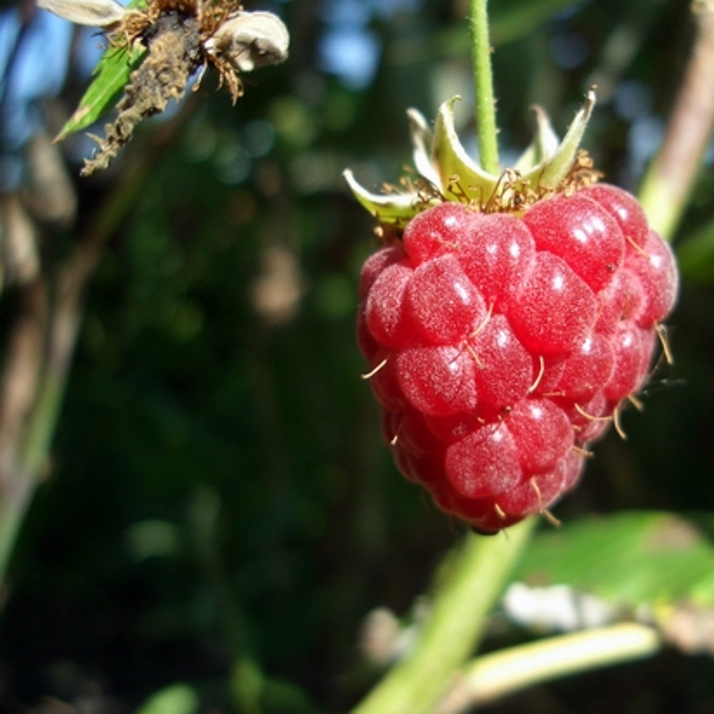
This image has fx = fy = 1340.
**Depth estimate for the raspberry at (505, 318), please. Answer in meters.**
0.080

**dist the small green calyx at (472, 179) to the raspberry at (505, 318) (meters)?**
0.009

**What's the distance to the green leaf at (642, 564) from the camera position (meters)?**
0.126

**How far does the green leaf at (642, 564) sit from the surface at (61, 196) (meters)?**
0.066

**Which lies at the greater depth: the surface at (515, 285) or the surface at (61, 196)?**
surface at (61, 196)

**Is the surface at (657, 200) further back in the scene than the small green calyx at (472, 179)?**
yes

